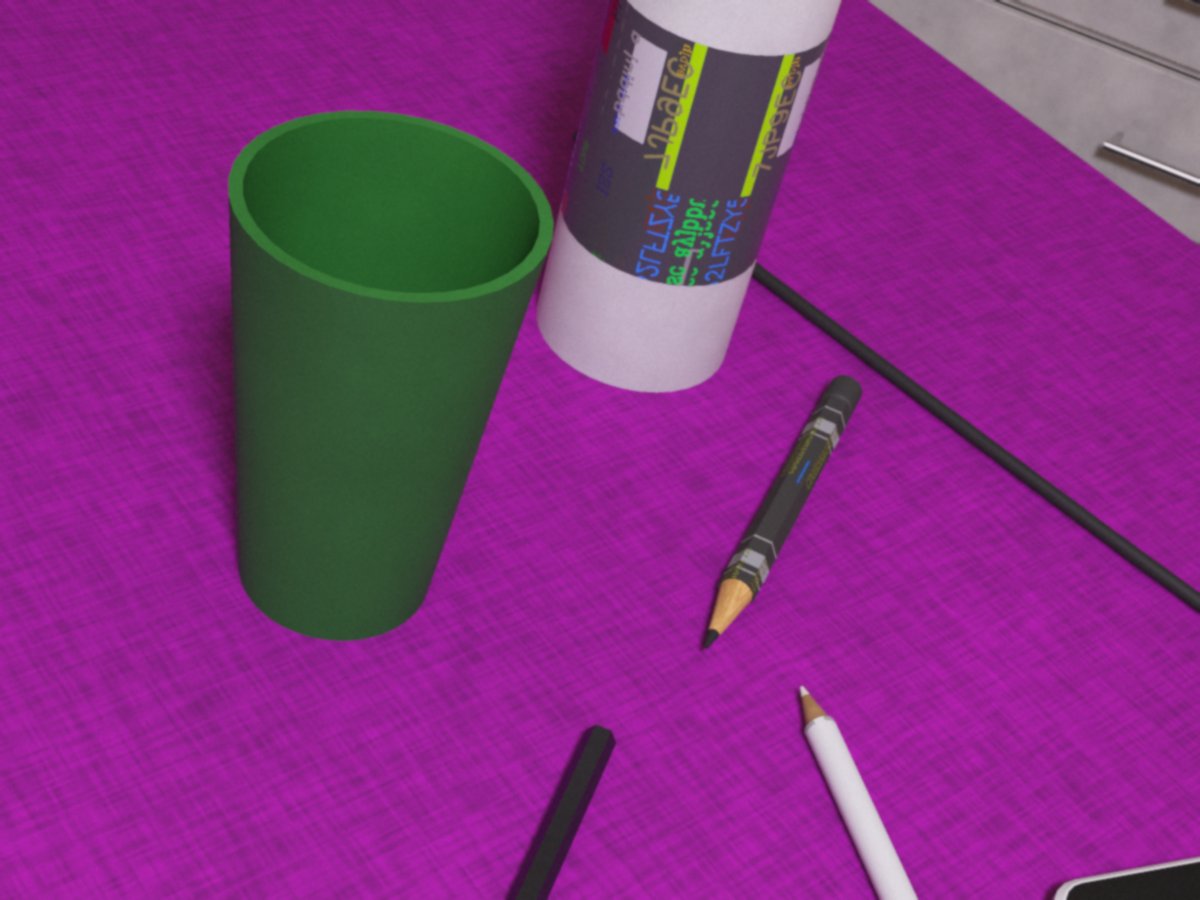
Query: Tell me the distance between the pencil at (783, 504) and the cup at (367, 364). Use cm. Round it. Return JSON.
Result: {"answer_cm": 16}
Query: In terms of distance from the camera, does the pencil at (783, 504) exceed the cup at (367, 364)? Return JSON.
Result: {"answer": true}
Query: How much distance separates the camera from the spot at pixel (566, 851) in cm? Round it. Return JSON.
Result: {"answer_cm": 40}
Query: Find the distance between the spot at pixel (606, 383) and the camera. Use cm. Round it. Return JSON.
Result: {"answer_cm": 54}
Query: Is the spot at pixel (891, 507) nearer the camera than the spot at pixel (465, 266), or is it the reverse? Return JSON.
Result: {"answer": "spot at pixel (465, 266)"}
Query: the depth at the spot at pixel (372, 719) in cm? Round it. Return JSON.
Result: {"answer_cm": 42}
